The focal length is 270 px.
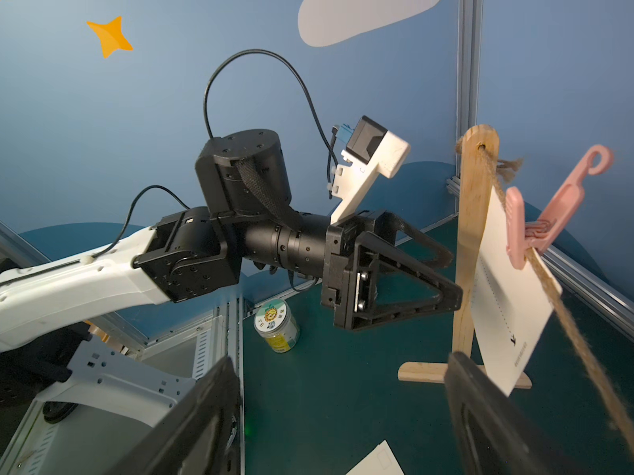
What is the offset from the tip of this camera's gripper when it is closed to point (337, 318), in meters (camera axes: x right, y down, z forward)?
(0.010, 0.014, 0.116)

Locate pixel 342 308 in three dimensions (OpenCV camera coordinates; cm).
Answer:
(2.0, 5.1, 21.0)

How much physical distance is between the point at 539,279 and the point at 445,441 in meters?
0.432

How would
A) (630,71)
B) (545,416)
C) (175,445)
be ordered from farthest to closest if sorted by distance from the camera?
(545,416), (630,71), (175,445)

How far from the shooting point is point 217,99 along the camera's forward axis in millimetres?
490

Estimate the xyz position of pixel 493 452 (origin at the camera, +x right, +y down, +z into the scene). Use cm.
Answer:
(4.8, 5.5, 7.2)

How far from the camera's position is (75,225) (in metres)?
0.558

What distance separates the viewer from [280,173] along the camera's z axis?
229 millimetres

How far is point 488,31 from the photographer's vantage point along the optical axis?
1.608ft

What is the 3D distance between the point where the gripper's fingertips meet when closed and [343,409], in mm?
511

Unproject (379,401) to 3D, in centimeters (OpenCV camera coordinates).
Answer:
(12.2, 29.4, 52.1)

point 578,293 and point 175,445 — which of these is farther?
point 578,293

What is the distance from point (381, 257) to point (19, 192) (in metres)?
0.659

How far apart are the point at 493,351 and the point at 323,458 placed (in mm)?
408

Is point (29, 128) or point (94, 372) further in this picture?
point (29, 128)

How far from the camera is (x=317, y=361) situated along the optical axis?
61.3 cm

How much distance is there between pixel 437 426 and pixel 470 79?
25.83 inches

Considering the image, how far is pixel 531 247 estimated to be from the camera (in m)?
0.150

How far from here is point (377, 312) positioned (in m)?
0.204

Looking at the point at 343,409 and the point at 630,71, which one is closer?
the point at 630,71

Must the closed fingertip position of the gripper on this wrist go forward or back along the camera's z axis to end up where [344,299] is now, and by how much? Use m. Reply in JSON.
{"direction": "forward", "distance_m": 0.109}

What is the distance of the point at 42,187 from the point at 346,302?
0.613 meters

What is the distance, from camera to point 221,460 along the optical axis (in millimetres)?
90

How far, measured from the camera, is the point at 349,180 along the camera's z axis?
0.766 ft

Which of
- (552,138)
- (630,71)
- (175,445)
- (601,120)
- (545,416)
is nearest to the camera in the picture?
(175,445)

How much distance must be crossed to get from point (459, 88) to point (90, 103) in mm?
718

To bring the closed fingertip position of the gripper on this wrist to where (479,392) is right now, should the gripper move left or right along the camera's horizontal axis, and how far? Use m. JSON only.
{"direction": "right", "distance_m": 0.038}
